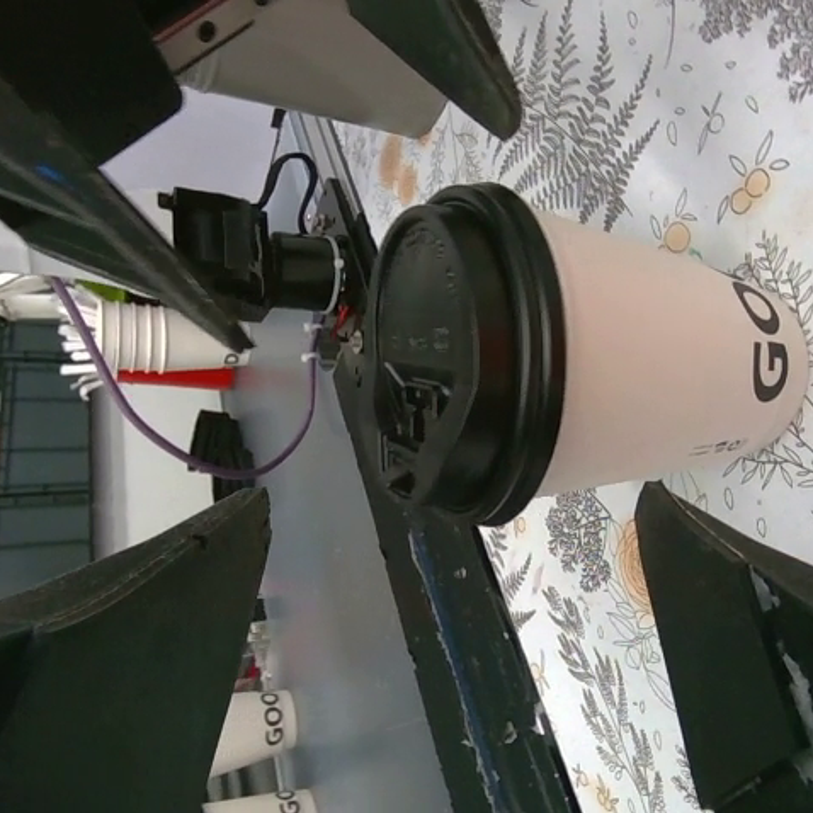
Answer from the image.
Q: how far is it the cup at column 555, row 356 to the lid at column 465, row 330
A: 0.8 inches
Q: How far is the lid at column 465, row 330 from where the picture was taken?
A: 5.7 inches
